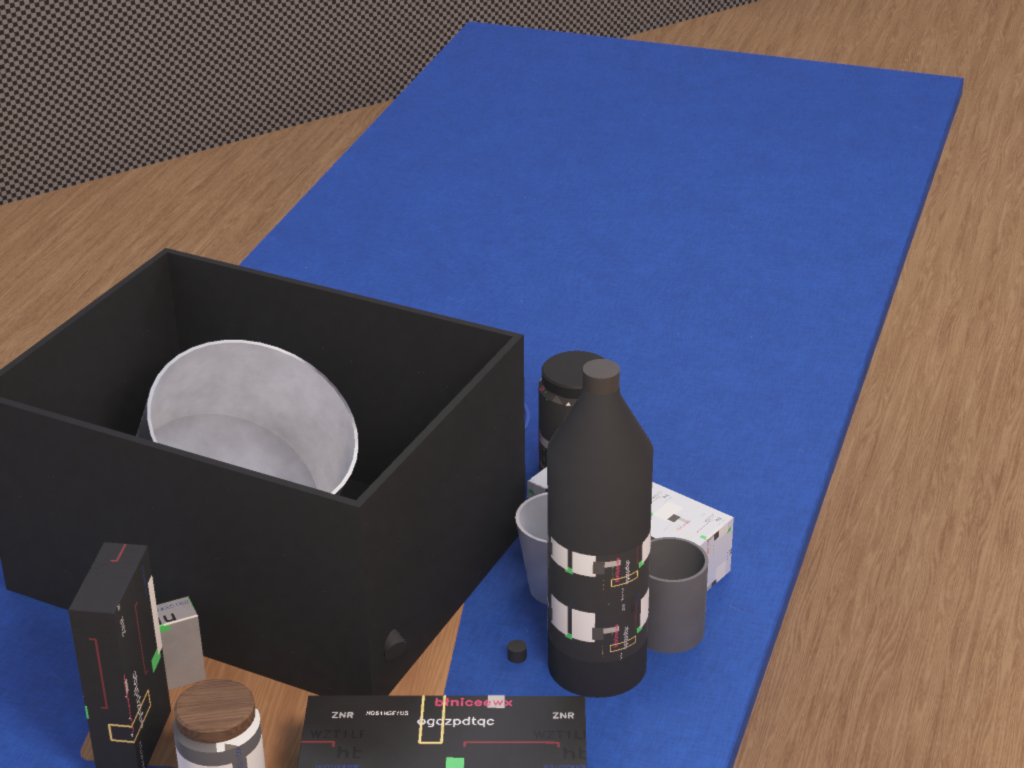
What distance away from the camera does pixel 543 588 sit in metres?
1.773

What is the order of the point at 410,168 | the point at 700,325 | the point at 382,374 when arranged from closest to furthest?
the point at 382,374, the point at 700,325, the point at 410,168

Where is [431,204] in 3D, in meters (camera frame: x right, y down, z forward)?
(-0.104, -0.232, 2.482)

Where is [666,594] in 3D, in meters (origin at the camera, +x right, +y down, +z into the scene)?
(0.136, 0.185, 1.689)

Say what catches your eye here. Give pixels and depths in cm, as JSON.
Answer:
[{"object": "mug", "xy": [676, 595], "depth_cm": 168.9}, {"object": "jar", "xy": [218, 726], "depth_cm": 149.4}]

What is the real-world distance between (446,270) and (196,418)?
1.717 feet

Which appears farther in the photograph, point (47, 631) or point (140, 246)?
point (140, 246)

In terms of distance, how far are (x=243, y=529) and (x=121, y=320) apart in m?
0.347

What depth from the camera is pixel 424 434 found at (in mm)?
1631

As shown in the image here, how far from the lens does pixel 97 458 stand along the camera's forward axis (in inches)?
65.34

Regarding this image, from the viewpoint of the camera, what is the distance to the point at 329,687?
166.9 centimetres

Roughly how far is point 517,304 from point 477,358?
0.468 m

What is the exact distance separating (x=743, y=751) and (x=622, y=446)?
5.034 ft

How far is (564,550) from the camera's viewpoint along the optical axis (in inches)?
63.15

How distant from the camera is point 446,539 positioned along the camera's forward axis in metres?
1.716

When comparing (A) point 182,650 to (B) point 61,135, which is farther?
(B) point 61,135

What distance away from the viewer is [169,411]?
1.864 m

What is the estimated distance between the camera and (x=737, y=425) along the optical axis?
2.036 m
